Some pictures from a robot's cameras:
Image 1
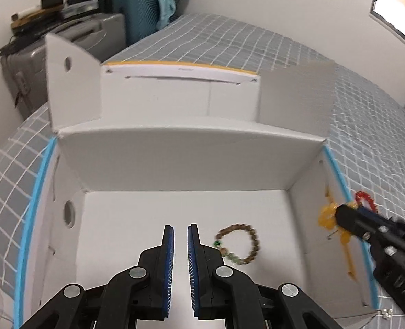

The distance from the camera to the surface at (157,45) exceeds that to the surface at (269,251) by 43 cm.
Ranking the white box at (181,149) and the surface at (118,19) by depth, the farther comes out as the surface at (118,19).
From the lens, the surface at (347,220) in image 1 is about 13 cm away.
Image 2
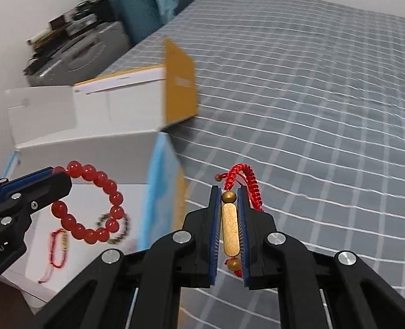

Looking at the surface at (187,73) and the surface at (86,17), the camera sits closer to the surface at (187,73).
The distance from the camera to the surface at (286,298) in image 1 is 6 cm.
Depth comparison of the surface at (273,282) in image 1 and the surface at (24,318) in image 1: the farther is the surface at (273,282) in image 1.
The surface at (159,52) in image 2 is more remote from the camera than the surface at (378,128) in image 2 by 40 cm.
